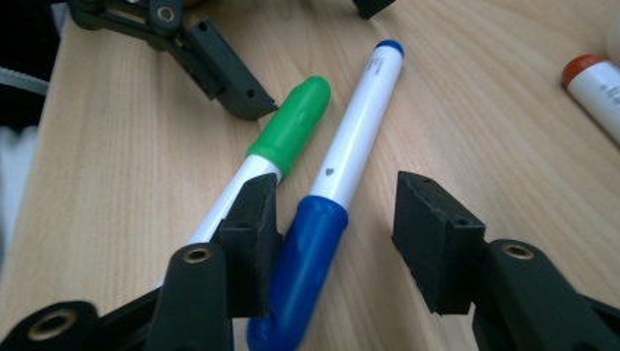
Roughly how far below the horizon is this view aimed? 58°.
